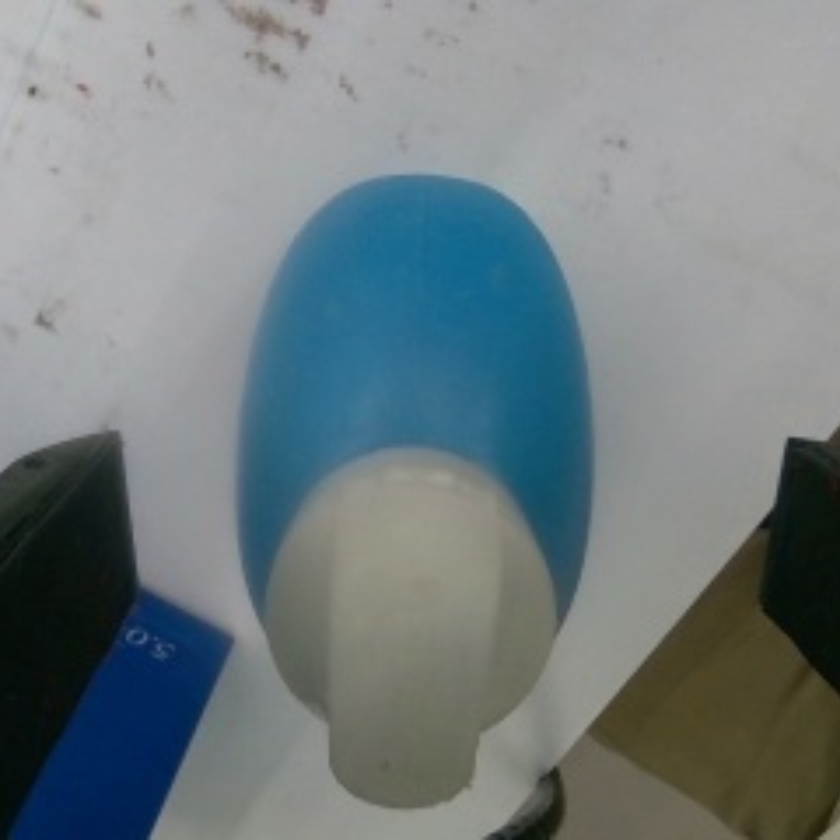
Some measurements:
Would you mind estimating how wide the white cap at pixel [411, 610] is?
3.0 cm
